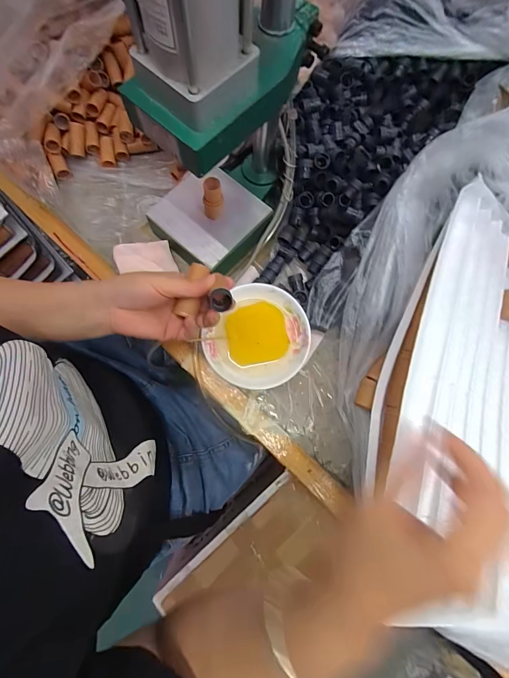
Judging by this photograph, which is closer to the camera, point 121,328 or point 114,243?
point 121,328

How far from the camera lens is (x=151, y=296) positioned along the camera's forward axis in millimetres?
315

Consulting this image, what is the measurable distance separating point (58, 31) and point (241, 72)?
0.403m

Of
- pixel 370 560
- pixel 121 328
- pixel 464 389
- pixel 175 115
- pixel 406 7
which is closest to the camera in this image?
pixel 370 560

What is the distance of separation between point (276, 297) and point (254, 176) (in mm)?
187

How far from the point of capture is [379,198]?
1.363 ft

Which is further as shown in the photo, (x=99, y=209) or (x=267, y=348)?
(x=99, y=209)

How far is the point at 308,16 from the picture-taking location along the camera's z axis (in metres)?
0.281

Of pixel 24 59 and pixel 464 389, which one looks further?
pixel 24 59

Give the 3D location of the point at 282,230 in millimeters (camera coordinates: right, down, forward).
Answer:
(39, -155, 460)

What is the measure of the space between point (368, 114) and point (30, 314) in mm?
515

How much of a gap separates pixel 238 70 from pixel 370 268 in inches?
9.79

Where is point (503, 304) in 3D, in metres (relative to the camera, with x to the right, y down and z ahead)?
(0.298, -0.044, 0.405)

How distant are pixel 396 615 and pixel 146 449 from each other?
0.770 ft

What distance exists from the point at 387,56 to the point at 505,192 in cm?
26.8

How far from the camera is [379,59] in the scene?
44.9cm

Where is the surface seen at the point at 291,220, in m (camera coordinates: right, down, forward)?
(0.051, -0.168, 0.455)

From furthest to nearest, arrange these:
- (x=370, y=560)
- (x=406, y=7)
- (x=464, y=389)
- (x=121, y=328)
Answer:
(x=406, y=7), (x=464, y=389), (x=121, y=328), (x=370, y=560)

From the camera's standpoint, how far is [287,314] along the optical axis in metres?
0.442

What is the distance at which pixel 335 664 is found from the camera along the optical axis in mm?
217

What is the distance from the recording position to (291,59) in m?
0.267

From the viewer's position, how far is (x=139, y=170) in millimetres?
491

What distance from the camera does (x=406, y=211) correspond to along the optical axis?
367 mm
